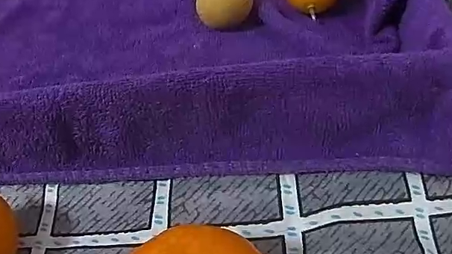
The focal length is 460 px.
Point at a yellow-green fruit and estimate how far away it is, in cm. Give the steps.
Pixel: (226, 1)
Edges: (196, 2), (253, 2)
Size in the image = 253 - 196 = 57 px
Real size ≈ 2.5 cm
Distance = focal length * real size / size in the image = 460 * 2.5 / 57 = 20.2 cm
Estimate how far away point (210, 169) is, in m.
0.153
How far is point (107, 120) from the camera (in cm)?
14.3
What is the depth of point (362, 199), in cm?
13.8
